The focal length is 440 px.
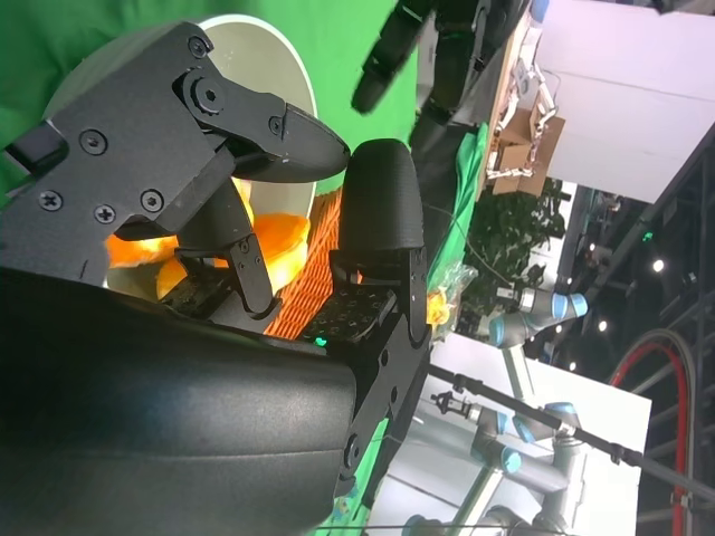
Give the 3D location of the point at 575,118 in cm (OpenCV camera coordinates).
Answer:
(118.9, -82.6, 240.4)

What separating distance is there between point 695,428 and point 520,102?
2900 mm

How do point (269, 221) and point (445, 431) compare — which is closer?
point (269, 221)

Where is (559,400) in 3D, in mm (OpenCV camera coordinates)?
(891, 606, 1958)

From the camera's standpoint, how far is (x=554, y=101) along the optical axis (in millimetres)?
2338

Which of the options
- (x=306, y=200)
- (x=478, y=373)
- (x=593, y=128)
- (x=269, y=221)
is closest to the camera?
(x=269, y=221)

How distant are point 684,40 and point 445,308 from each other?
1790 millimetres

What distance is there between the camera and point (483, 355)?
6.672 feet

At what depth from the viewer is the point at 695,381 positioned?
3.418 meters

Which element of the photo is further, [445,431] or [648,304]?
[648,304]

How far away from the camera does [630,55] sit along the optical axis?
2.027m

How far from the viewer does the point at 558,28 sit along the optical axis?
2044 mm

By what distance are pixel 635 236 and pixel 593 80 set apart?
359.5 cm

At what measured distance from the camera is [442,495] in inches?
72.90

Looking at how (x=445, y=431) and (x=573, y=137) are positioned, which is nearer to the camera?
(x=445, y=431)

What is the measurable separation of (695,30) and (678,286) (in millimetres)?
3089

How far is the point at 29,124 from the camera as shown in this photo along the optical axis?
221mm

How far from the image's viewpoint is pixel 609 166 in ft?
8.517

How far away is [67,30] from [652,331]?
16.973ft

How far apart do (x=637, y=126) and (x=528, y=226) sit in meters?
2.230

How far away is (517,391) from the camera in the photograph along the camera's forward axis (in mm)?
1730

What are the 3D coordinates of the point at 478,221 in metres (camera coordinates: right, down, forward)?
(1.216, -0.474, 4.555)

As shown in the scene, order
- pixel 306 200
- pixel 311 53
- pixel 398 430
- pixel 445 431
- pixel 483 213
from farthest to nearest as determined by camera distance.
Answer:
pixel 483 213 > pixel 445 431 > pixel 398 430 > pixel 311 53 > pixel 306 200
